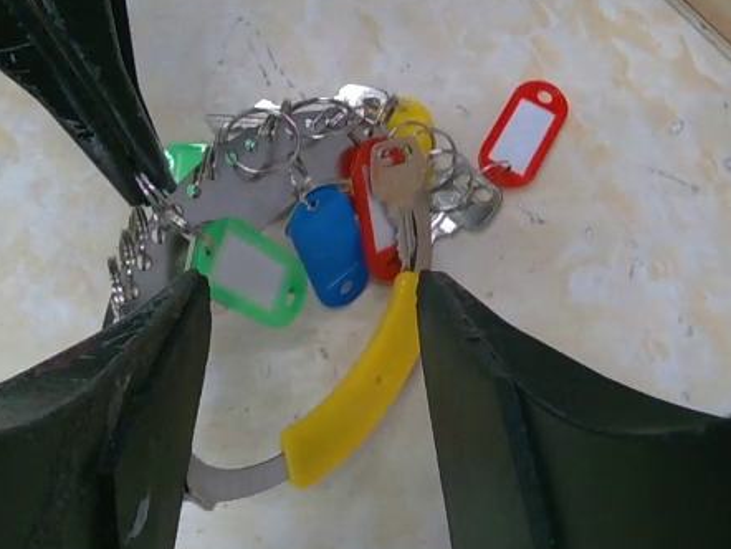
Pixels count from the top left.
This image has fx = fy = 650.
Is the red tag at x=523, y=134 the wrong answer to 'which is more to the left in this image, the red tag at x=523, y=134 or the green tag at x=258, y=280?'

yes

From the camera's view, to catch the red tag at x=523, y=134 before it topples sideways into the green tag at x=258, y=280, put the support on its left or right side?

left

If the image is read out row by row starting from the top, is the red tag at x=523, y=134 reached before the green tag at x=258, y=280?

yes

